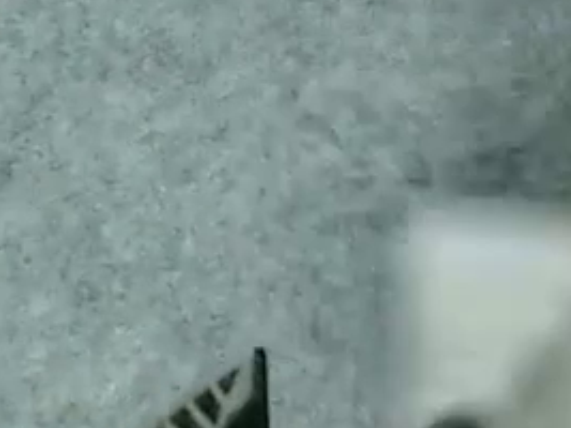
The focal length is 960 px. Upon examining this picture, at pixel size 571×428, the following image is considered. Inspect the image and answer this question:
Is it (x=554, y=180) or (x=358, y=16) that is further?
(x=358, y=16)

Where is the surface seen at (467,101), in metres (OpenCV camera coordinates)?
(0.043, -0.027, 0.226)

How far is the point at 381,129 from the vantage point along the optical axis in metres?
0.232

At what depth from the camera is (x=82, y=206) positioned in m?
0.256

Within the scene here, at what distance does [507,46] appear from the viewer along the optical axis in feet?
0.741

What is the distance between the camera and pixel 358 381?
0.215m

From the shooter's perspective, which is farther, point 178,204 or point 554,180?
point 178,204

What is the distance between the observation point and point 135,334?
240 mm

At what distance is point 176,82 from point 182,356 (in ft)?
0.239

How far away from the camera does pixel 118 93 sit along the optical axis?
0.263m

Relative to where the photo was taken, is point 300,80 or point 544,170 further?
point 300,80

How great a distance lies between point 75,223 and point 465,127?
10.3cm

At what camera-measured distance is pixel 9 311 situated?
25.4 cm

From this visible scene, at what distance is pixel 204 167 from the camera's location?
0.247m

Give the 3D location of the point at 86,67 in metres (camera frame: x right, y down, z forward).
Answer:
(-0.054, -0.040, 0.269)

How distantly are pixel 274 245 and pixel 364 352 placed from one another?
0.035 meters

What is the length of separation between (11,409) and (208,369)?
0.174ft

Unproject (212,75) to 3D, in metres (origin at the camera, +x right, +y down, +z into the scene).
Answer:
(-0.019, -0.036, 0.254)

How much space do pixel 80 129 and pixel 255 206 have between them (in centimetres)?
5.7

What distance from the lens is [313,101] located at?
24.1 cm

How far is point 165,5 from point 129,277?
0.248ft
